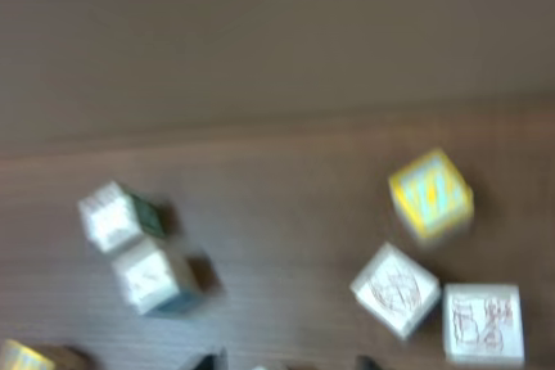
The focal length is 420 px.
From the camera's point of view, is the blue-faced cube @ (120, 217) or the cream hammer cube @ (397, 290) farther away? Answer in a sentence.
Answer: Of the cream hammer cube @ (397, 290) and the blue-faced cube @ (120, 217), the more distant from the viewpoint is the blue-faced cube.
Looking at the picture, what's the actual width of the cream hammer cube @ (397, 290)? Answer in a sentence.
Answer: The true width of the cream hammer cube @ (397, 290) is 3.6 centimetres.
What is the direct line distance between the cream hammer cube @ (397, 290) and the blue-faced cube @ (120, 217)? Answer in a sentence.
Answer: From the cream hammer cube @ (397, 290) to the blue-faced cube @ (120, 217) it is 17.0 centimetres.
